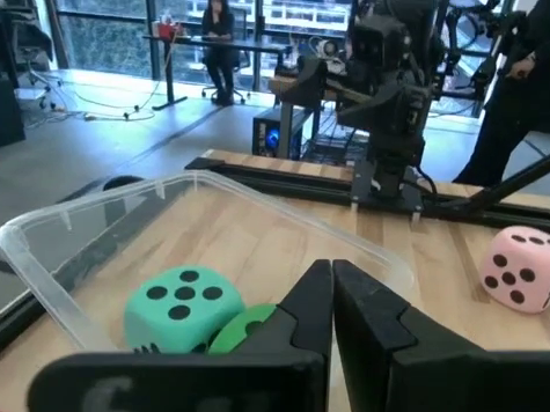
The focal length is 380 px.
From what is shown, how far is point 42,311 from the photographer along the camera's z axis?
40.1 centimetres

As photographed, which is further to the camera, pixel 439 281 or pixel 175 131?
pixel 175 131

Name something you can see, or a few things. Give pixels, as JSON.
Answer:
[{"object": "person", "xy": [541, 67]}]

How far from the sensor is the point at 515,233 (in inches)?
17.41

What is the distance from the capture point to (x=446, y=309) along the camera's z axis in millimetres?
435

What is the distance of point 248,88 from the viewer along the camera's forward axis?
466.8 centimetres

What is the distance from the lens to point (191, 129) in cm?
387.8

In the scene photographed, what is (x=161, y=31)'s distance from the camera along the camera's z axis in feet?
14.40

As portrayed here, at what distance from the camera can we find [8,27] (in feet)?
11.85

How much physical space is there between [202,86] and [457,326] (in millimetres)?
4819

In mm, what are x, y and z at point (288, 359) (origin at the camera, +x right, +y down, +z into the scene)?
(1, 14, 35)

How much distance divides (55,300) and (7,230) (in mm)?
93

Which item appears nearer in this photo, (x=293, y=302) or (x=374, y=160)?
(x=293, y=302)

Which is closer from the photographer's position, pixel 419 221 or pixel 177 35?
pixel 419 221

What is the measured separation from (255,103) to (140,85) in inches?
59.31

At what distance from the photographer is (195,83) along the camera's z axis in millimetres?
4800

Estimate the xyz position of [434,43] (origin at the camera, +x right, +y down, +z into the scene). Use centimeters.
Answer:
(20.9, -21.3, 47.6)

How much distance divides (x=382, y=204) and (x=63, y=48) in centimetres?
559.1
